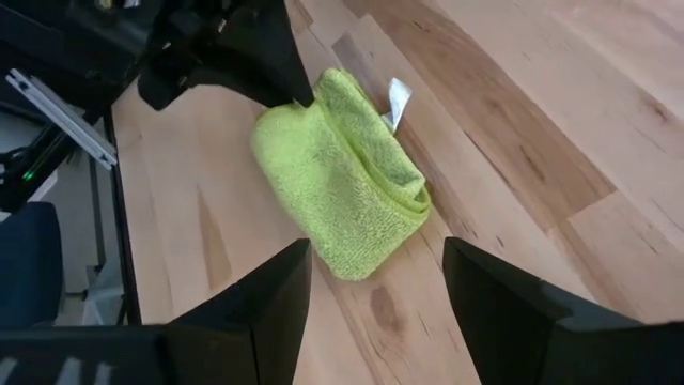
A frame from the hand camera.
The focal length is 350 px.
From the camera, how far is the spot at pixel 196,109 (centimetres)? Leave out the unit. 39.3
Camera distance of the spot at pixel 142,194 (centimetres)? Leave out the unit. 40.5
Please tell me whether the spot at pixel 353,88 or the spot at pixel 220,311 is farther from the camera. spot at pixel 353,88
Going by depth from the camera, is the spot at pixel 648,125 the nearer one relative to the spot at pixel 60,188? yes
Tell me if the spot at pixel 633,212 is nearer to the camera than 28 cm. yes
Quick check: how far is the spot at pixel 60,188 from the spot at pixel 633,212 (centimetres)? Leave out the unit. 292.4
